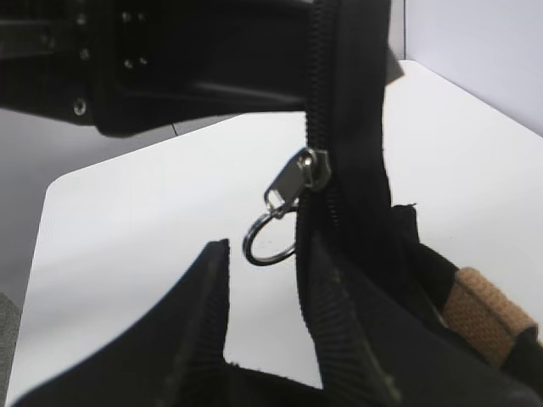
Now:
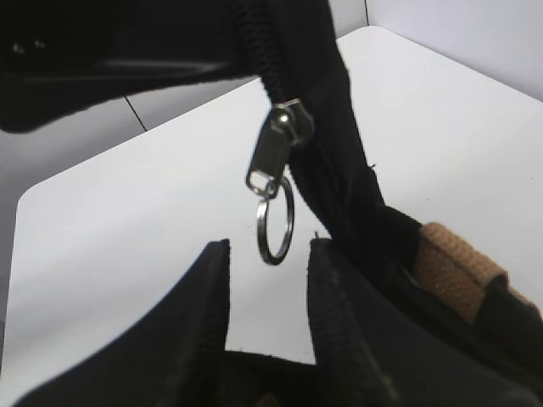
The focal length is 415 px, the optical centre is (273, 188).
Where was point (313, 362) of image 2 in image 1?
[320, 384]
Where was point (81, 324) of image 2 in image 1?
[97, 317]
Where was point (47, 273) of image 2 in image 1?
[69, 263]
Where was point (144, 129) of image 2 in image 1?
[175, 133]
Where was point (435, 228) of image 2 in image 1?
[471, 273]
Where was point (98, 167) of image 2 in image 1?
[128, 166]
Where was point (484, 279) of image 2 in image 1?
[515, 328]
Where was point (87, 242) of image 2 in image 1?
[110, 238]
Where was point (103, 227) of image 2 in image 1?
[127, 225]
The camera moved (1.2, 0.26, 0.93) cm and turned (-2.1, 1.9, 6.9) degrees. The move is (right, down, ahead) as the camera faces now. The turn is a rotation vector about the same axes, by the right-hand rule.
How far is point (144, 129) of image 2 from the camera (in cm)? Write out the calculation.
In image 1: (175, 133)
Lens distortion: small
Without the rotation = (175, 133) rotated by (2.1, -1.9, -6.9) degrees = (153, 130)
Parallax in x = 153 - 144 = 9 px, too small to triangulate
Depth ≈ 64.9 cm
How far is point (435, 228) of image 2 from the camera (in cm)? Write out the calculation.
In image 1: (471, 273)
Lens distortion: small
Without the rotation = (471, 273) rotated by (2.1, -1.9, -6.9) degrees = (461, 233)
Parallax in x = 461 - 435 = 26 px
Pixels from centre = 461 - 273 = 188 px
Depth = (focal length * move right - pixels from centre * move ahead) / parallax = (415 * 1.2 - 188 * 0.93) / 26 = (498 - 174.84) / 26 = 323.16 / 26 = 12.4 cm
